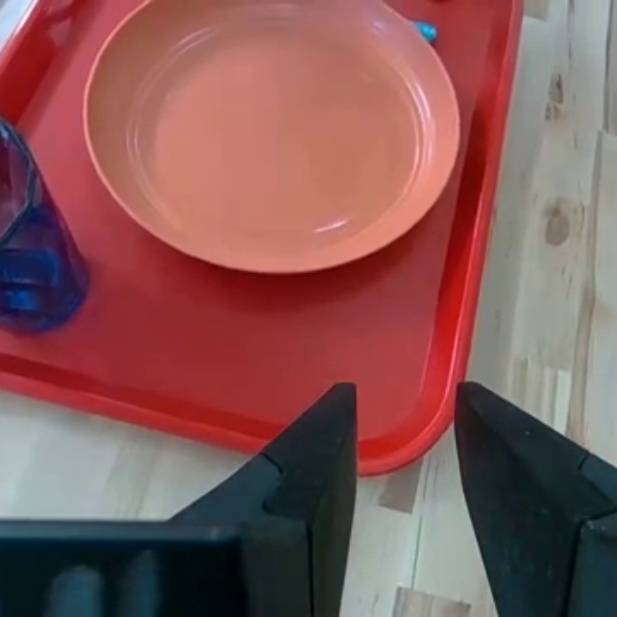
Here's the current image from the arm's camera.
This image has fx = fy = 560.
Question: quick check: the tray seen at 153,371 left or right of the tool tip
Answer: left

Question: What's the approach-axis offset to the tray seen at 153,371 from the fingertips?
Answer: about 209 millimetres

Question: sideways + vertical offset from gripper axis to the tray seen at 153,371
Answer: 139 millimetres to the left / 93 millimetres down

